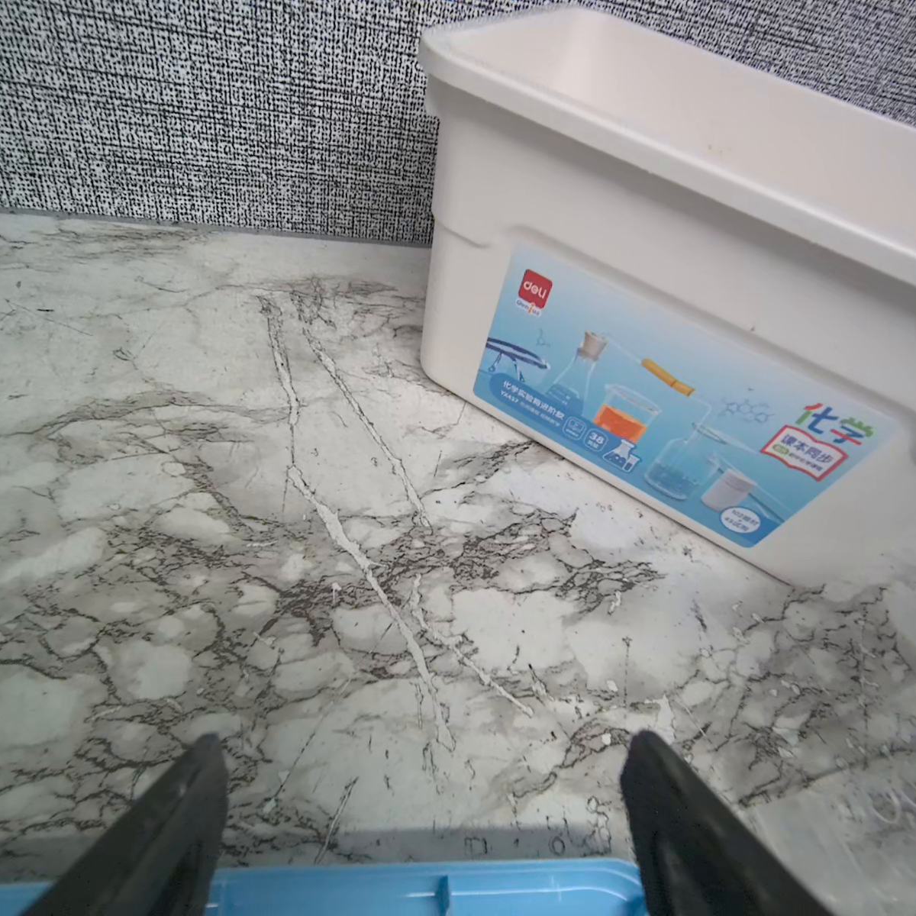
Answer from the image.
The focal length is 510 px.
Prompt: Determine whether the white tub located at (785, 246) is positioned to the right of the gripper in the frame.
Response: yes

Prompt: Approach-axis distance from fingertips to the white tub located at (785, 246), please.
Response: I'd say 0.144 metres.

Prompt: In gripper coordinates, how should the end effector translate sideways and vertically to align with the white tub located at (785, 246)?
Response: The gripper should go 0.138 metres right and 0.072 metres up.

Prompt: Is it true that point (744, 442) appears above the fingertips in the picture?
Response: Yes.

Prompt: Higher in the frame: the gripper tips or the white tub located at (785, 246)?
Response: In the frame, the white tub located at (785, 246) appears higher than the gripper tips.

